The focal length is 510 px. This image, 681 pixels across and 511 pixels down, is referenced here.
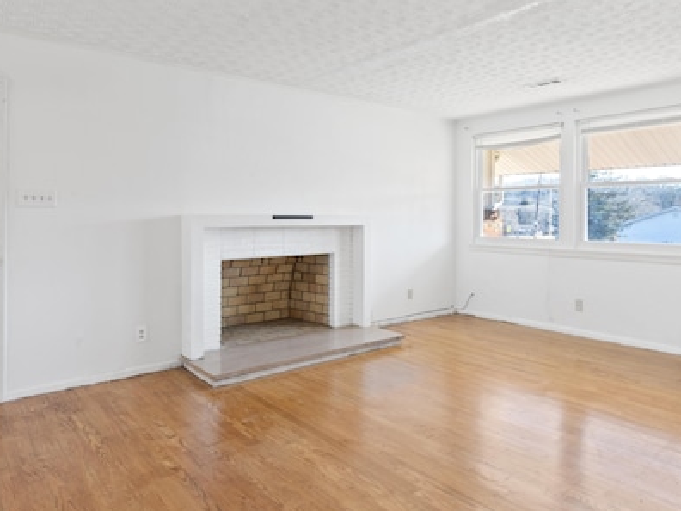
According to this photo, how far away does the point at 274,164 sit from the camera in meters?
4.72

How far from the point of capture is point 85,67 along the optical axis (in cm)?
368

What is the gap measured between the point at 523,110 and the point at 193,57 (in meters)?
3.62

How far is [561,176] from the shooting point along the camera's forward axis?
17.2 ft

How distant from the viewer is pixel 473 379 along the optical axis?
391 centimetres

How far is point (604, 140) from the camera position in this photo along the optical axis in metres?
4.97

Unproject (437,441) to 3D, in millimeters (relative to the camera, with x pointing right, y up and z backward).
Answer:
(543, -1017, -2884)

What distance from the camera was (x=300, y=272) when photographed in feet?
18.3

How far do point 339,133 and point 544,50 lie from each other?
2.21 metres

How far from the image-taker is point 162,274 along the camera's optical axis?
13.6 feet

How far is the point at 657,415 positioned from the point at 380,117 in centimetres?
376

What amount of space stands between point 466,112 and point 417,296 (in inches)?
88.8

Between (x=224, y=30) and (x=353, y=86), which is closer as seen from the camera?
(x=224, y=30)

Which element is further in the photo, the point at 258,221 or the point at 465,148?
the point at 465,148

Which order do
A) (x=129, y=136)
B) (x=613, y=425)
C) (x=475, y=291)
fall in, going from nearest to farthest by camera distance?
(x=613, y=425) → (x=129, y=136) → (x=475, y=291)

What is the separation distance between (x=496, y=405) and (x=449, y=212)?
3348mm

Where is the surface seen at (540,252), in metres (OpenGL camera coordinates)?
(2.21, 0.05, -5.52)

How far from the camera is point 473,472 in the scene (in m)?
2.54

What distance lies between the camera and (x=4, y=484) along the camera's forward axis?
8.25 feet

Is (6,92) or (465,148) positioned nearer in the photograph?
(6,92)

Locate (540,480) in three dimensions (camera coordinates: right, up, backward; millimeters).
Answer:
(949, -1053, -2453)

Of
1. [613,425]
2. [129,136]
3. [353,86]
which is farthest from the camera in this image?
[353,86]

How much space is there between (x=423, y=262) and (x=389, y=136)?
157 cm
